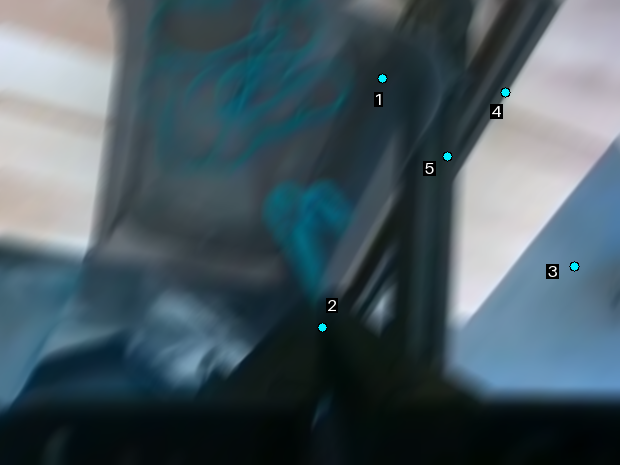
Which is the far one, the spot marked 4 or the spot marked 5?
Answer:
the spot marked 4
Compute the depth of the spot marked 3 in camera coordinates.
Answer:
about 1359mm
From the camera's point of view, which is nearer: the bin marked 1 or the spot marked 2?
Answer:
the spot marked 2
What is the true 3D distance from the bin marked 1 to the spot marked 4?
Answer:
about 75mm
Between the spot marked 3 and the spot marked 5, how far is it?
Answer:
about 1393mm
